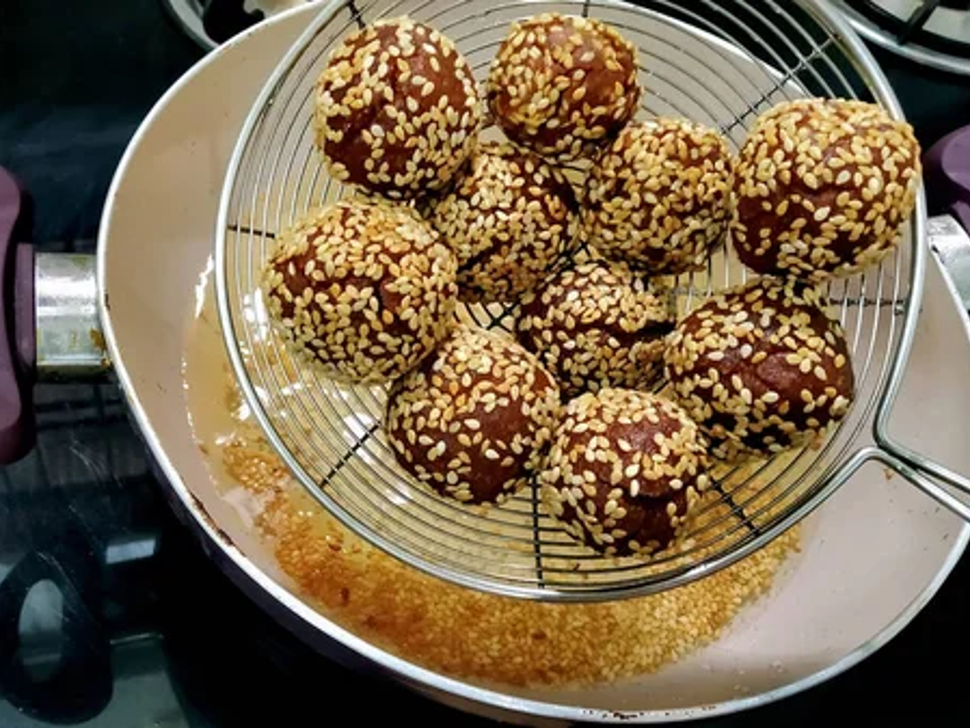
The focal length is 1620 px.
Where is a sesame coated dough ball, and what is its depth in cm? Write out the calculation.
Pixel: (361, 290)
Opposite edges: (266, 264), (452, 314)
Apparent size = √((452 - 266)² + (314 - 264)²) = 193 px
Real size ≈ 5.0 cm
Depth = focal length · real size / apparent size = 1620 · 5.0 / 193 = 42.0 cm
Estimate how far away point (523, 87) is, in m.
0.43
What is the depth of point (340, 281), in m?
0.42
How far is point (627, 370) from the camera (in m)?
0.45
